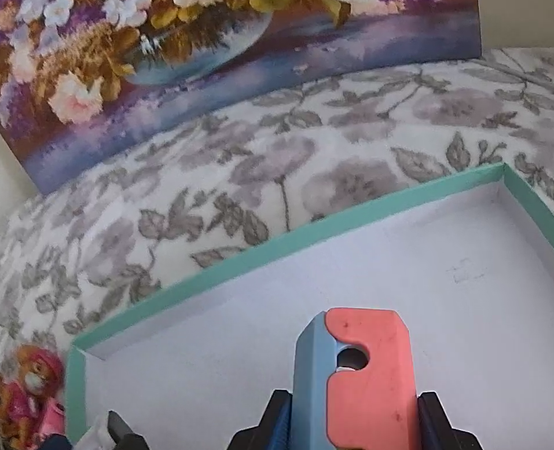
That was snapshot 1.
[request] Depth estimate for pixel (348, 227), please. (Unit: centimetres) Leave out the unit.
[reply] 18.7
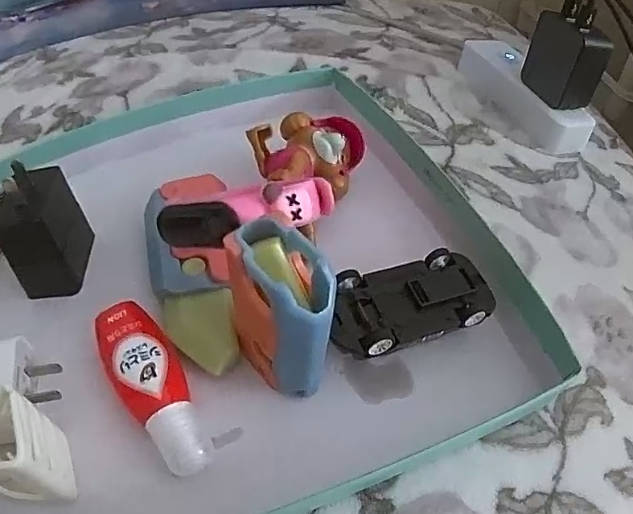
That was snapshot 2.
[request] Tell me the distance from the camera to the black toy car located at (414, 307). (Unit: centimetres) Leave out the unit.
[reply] 19.7
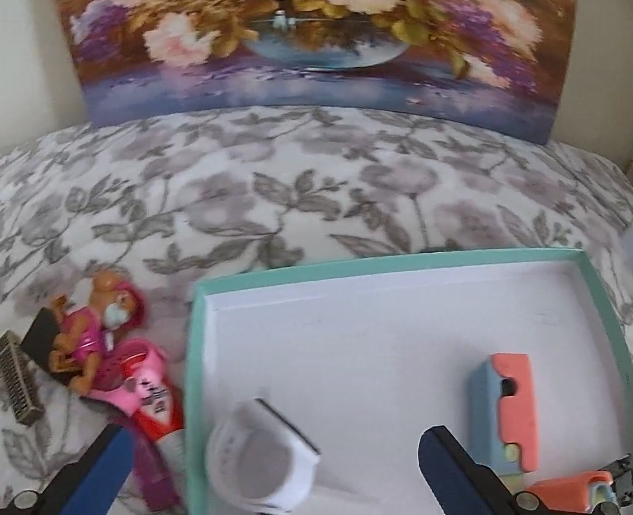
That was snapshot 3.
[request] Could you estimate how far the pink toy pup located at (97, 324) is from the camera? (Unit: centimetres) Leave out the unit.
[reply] 17.2
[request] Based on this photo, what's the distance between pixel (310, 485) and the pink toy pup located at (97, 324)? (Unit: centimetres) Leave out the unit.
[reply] 15.2
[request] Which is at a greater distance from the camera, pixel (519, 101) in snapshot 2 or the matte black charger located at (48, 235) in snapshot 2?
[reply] pixel (519, 101) in snapshot 2
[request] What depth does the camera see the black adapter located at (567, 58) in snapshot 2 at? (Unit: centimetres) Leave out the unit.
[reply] 29.2
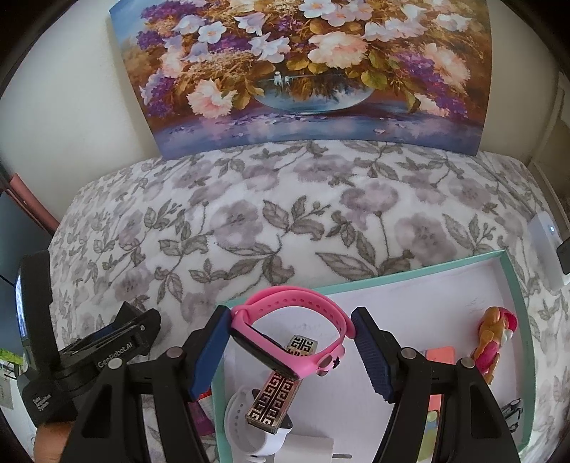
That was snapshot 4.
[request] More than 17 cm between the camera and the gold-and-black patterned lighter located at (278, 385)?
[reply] Nope.
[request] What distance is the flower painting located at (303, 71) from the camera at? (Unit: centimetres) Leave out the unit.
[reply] 22.6
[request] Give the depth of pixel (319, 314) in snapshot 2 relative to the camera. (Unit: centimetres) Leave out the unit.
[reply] 14.9
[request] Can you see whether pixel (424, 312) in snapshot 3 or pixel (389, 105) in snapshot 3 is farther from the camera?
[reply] pixel (389, 105) in snapshot 3
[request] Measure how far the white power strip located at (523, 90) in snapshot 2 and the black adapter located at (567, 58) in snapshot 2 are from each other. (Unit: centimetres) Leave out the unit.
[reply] 5.1
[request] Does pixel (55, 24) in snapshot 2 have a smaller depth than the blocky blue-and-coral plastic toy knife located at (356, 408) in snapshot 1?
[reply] Nope.
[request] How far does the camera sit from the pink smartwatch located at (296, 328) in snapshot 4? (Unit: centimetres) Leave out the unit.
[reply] 18.2
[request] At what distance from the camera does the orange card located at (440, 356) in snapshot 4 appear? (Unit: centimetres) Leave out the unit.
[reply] 12.7
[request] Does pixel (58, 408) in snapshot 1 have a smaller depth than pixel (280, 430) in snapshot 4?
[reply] Nope.
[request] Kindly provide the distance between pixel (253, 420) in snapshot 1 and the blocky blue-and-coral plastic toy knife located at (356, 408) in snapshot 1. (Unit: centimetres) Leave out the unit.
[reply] 8.4
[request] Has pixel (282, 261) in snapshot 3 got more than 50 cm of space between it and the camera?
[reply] Nope.
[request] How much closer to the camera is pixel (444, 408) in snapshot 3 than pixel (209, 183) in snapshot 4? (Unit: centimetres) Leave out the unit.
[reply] 12.6
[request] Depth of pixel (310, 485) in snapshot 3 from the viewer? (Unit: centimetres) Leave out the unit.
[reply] 13.2
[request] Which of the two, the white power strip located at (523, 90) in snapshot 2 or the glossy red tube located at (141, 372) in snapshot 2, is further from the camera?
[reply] white power strip
